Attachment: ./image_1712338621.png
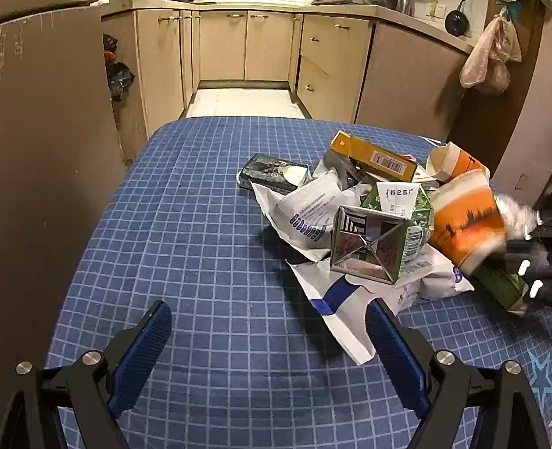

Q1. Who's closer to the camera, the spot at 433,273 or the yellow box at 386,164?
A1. spot at 433,273

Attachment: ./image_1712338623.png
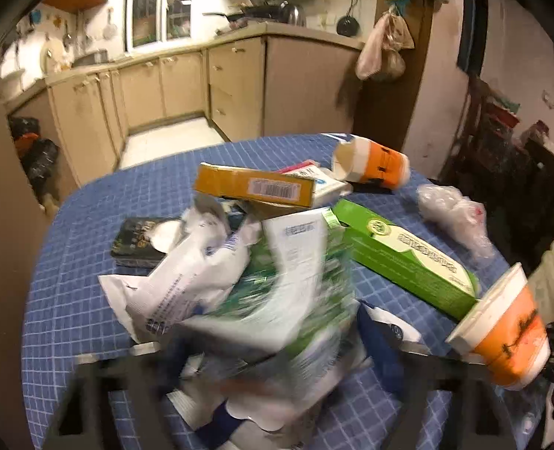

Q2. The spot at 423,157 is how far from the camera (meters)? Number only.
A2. 1.068

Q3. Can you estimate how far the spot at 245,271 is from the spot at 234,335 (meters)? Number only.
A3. 0.081

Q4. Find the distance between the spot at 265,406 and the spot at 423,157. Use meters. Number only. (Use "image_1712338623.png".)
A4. 1.390

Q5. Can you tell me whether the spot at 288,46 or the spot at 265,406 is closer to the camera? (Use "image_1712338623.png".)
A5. spot at 265,406

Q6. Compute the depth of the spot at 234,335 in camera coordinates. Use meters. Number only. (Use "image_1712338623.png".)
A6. 0.071

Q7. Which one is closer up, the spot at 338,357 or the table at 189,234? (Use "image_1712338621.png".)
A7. spot at 338,357

